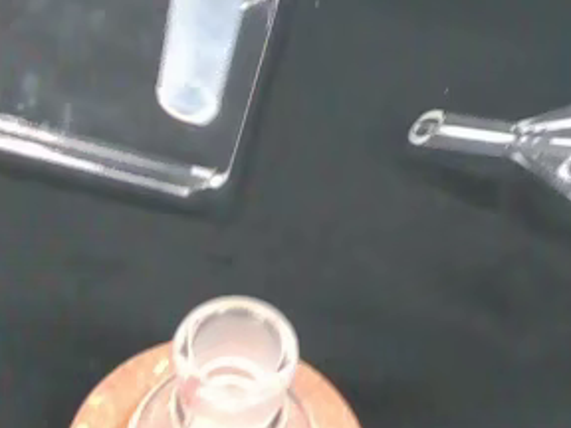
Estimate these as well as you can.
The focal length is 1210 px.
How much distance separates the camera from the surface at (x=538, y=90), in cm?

44.7 centimeters

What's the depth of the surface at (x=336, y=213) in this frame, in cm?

39.8 centimeters

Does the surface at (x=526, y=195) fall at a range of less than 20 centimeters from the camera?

no

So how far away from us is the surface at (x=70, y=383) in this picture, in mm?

346 millimeters

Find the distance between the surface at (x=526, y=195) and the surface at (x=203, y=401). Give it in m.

0.186 meters

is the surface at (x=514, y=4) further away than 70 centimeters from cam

no

